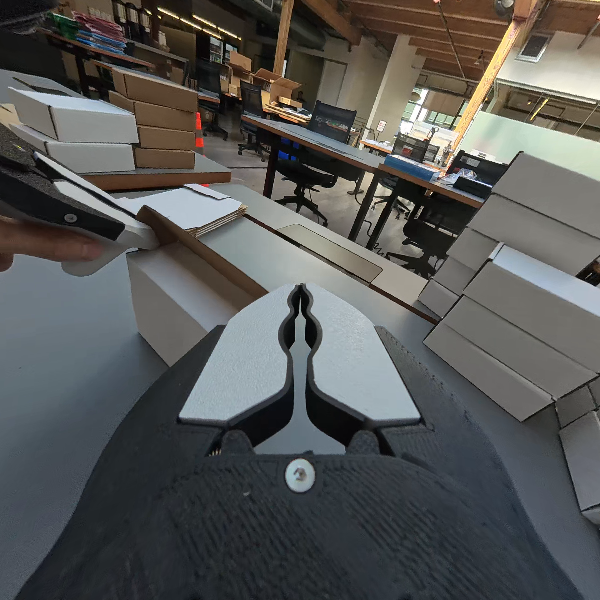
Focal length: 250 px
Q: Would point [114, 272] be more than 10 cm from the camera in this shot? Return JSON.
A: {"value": true}
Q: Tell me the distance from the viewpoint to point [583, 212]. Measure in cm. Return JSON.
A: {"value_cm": 31.9}
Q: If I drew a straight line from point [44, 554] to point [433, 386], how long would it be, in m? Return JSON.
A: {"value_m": 0.243}
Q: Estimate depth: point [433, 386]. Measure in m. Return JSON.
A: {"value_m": 0.072}
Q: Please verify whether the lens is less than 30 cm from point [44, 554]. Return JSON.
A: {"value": true}
